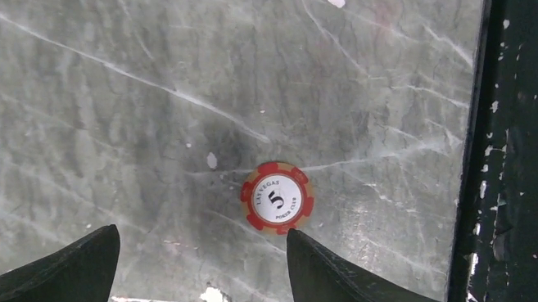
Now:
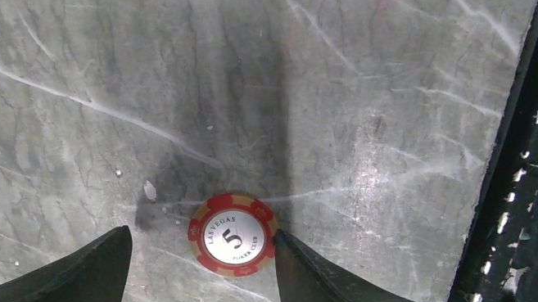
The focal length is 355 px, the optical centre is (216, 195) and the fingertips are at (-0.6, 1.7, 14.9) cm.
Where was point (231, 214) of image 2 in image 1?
[276, 178]
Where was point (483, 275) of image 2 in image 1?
[476, 236]
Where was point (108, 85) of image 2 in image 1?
[190, 79]
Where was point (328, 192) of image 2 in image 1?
[349, 163]
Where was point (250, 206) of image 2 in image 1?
[291, 171]
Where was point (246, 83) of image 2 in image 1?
[289, 80]
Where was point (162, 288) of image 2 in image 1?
[212, 249]
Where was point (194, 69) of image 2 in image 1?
[254, 70]
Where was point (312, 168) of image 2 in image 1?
[337, 143]
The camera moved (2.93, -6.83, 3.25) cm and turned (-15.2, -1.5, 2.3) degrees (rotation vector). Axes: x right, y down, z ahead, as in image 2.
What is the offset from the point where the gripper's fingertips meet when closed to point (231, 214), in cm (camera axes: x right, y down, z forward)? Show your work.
Match in image 1: (276, 178)
Lens distortion: small
Without the rotation = (276, 178) rotated by (15.2, 1.5, -2.3) degrees = (286, 77)
Disparity in y = 77 - 214 = -137 px
Pixels from centre = 77 - 195 = -118 px
Depth = (focal length · move down - pixels from centre · move ahead) / disparity = (355 · (-6.83) - (-118) · 3.25) / (-137) = (-2424.65 - (-383.5)) / (-137) = -2041.15 / (-137) = 14.9 cm
Right of the camera = (x - centre x) · depth / focal length = (231 - 216) · 14.9 / 355 = 0.6 cm
Down from the camera = (y - centre y) · depth / focal length = (214 - 195) · 14.9 / 355 = 0.8 cm
From the fingertips = (right, down, depth) - fingertips = (0.6, 0.8, 14.9) - (-0.6, 1.7, 14.9) = (1.2, -0.9, 0.0) cm
Between the fingers? maybe
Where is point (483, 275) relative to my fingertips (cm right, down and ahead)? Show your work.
Match in image 1: (476, 236)
Lens distortion: small
Without the rotation = (476, 236) rotated by (15.2, 1.5, -2.3) degrees = (492, 130)
Disparity in y = 130 - 275 = -145 px
Pixels from centre = 130 - 195 = -65 px
Depth = (focal length · move down - pixels from centre · move ahead) / disparity = (355 · (-6.83) - (-65) · 3.25) / (-145) = (-2424.65 - (-211.25)) / (-145) = -2213.4 / (-145) = 15.3 cm
Right of the camera ≈ 11.7 cm
Down from the camera ≈ 3.5 cm
From the fingertips = (right, down, depth) - fingertips = (11.7, 3.5, 15.3) - (-0.6, 1.7, 14.9) = (12.3, 1.8, 0.4) cm
Between the fingers? no
